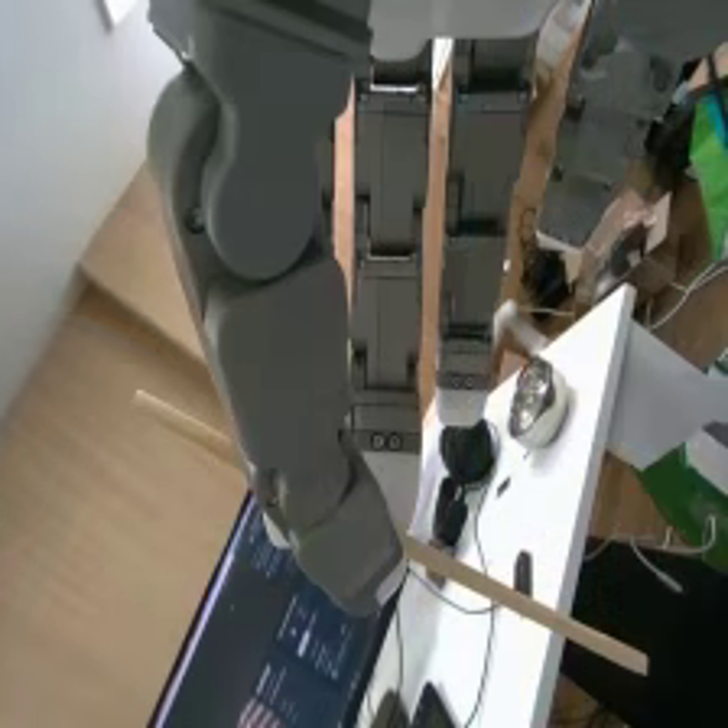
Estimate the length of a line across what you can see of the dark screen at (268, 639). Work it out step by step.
Real size ≈ 31.5 cm
Endpoints: (200, 610), (364, 681)
Size in pixels = √((364 - 200)² + (681 - 610)²) = 179 px
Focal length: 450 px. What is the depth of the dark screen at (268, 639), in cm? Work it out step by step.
Distance = focal length × real size / size in pixels = 450 × 31.5 / 179 = 79.2 cm
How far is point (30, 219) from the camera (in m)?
2.098
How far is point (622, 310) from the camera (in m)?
0.650
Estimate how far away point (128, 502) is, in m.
2.398
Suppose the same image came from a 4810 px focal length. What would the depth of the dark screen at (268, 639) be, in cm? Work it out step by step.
Distance = focal length × real size / size in pixels = 4810 × 31.5 / 179 = 846.5 cm
